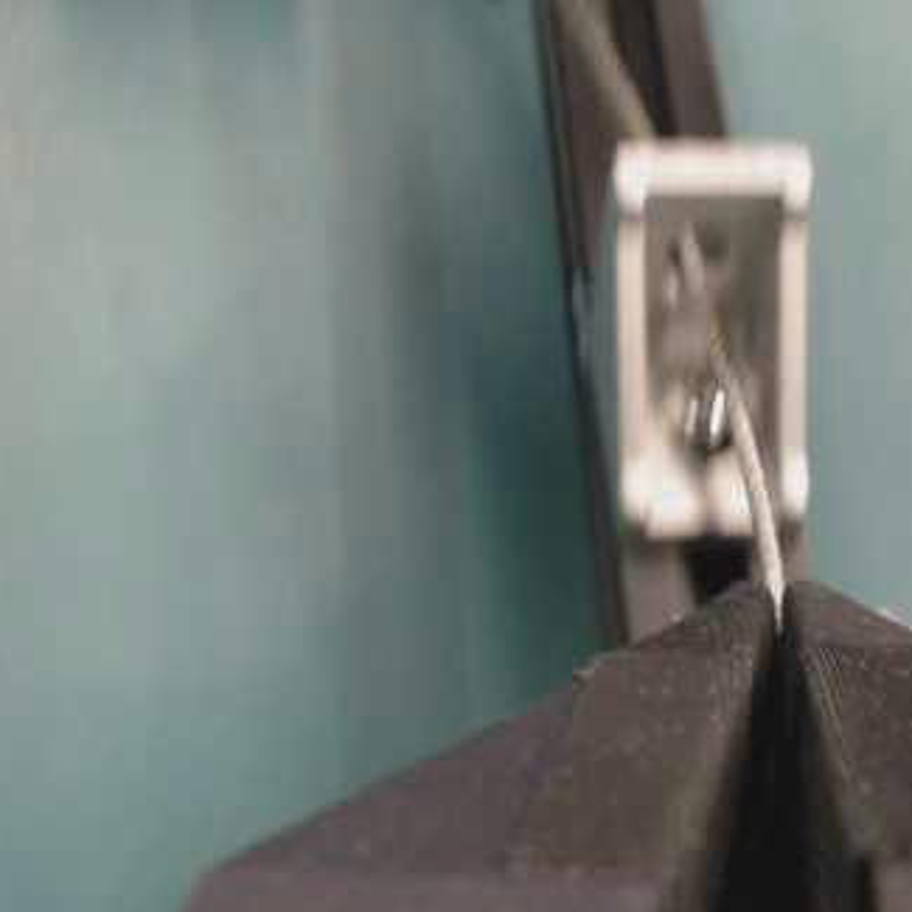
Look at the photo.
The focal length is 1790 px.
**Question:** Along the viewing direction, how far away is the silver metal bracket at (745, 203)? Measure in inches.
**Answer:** 6.7 in

